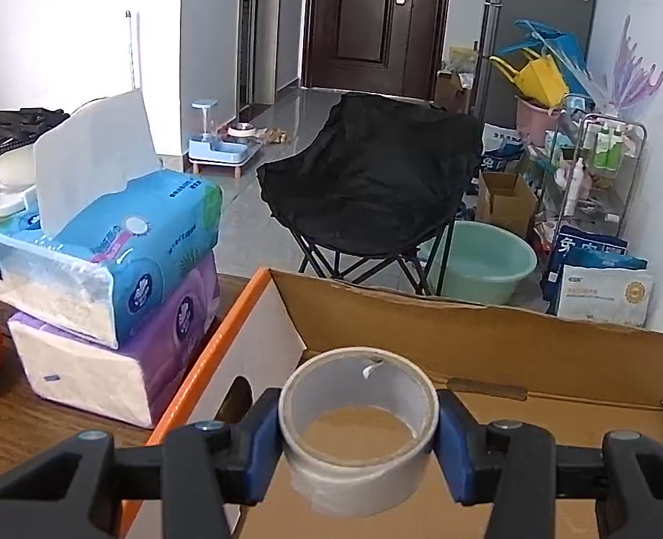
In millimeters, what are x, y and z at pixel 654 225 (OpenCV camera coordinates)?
(1007, -140, 1466)

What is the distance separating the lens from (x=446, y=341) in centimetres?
34.6

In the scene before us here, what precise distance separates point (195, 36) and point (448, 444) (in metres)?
2.742

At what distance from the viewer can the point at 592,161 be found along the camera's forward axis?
1.583m

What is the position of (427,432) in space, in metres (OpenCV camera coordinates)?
(0.023, 0.039, 0.123)

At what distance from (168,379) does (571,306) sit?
1.362 metres

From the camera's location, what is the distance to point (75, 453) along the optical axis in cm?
8.6

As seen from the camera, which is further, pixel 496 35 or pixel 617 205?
pixel 496 35

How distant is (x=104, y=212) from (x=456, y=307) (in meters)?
0.220

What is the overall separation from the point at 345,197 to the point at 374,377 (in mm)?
1370

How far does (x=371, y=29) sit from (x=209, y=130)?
6.800 feet

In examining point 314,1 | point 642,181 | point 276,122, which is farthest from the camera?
point 314,1

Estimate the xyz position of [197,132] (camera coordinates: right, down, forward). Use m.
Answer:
(-0.705, -0.714, 2.701)

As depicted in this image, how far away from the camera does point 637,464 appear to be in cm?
7.8

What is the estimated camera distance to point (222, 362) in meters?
0.277

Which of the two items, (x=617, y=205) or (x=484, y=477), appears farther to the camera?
(x=617, y=205)

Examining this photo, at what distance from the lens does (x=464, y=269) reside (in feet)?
5.787

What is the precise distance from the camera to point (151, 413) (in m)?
0.304

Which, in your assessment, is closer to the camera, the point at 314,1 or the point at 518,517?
the point at 518,517

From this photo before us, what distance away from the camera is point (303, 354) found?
1.226 ft

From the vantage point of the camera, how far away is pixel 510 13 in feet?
7.811

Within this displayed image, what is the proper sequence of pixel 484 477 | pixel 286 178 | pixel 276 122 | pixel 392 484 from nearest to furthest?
1. pixel 484 477
2. pixel 392 484
3. pixel 286 178
4. pixel 276 122

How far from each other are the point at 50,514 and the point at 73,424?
0.279 meters
